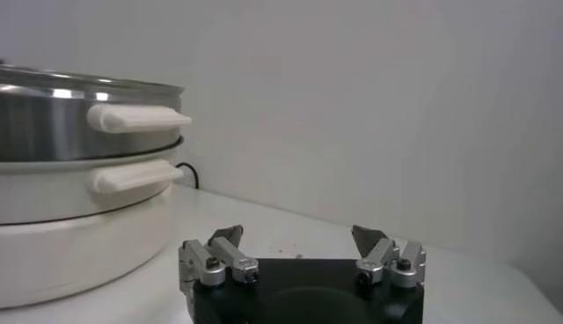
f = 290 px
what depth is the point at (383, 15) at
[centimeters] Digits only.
47
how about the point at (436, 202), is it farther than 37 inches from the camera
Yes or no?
no
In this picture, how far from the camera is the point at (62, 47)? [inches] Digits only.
28
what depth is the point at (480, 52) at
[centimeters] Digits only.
44
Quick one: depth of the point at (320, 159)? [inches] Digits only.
22
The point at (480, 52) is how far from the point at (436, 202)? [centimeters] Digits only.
24
